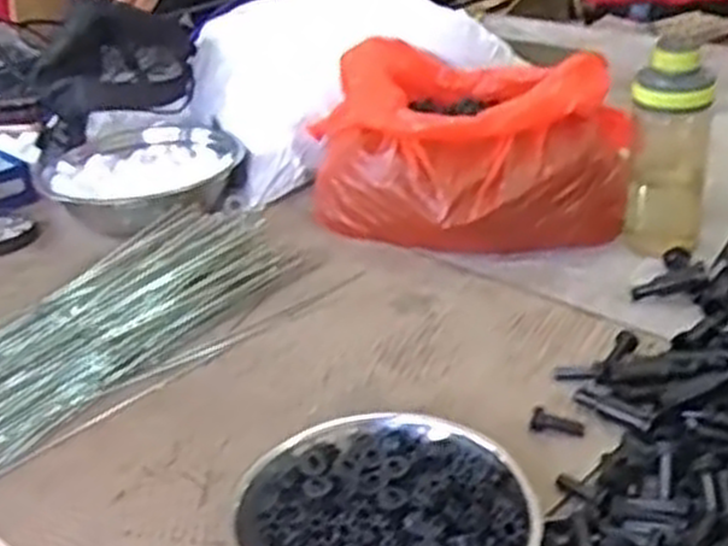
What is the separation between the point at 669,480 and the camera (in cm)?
60.8

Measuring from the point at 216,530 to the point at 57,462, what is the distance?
158 mm

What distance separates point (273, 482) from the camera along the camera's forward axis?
622mm

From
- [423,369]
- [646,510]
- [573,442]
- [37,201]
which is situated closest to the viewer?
[646,510]

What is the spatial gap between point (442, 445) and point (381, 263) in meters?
0.31

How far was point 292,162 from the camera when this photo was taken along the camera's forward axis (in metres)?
1.07

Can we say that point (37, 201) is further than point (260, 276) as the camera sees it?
Yes

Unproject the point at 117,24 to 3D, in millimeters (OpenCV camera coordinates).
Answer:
(-309, -311, 1191)

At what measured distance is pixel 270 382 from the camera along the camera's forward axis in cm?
76.3

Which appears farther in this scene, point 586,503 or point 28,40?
point 28,40

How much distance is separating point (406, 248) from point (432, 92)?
22.8 cm

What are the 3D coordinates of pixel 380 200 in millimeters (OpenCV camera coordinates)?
(16, -69, 913)

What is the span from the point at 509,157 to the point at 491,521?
1.319ft

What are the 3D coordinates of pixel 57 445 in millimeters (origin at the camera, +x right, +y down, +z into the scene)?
(-231, 130, 710)

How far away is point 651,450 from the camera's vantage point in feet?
2.05

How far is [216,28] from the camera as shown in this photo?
1.31 m

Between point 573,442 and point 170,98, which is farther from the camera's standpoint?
point 170,98

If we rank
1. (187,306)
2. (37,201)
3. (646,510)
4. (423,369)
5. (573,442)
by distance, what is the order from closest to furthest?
(646,510)
(573,442)
(423,369)
(187,306)
(37,201)

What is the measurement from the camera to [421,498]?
23.07 inches

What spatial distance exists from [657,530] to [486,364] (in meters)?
0.22

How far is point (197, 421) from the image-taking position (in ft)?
2.37

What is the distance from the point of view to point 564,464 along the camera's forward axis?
65.1cm

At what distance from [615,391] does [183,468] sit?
0.32 m
